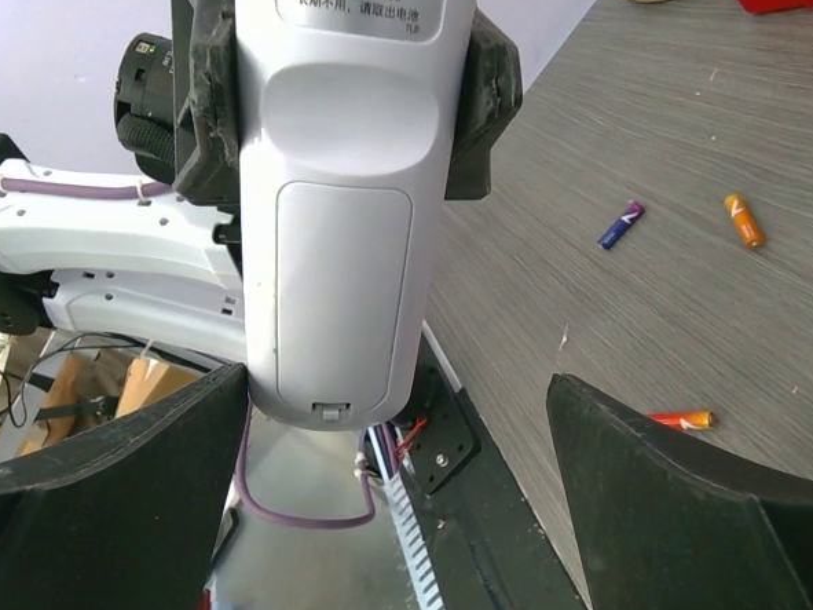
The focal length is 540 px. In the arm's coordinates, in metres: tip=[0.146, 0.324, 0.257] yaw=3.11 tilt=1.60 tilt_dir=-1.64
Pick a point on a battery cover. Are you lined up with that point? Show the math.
Battery cover: at (341, 289)
Where the gripper would land if lowered straight down: (396, 379)
Gap right in the picture: about 0.021 m, after correcting for the viewing angle (in raw pixels, the point is left of the landing spot)
Gap up in the picture: about -0.004 m
Picture right, in the arm's axes = (cos(yaw), sin(yaw)) = (cos(3.11), sin(3.11)) = (-1.000, 0.032)
Picture up, in the arm's axes = (-sin(yaw), cos(yaw)) = (-0.032, -1.000)
Move = gap right * picture right + gap up * picture up = 0.021 * (-1.000, 0.032) + (-0.004) * (-0.032, -1.000) = (-0.021, 0.005) m
Goal = tip + move = (0.146, 0.324) + (-0.021, 0.005) = (0.125, 0.329) m
Length of the move = sqrt((-0.021)^2 + 0.005^2) = 0.022 m
Lined up (within 0.02 m)? 0.022 >= 0.02, so no
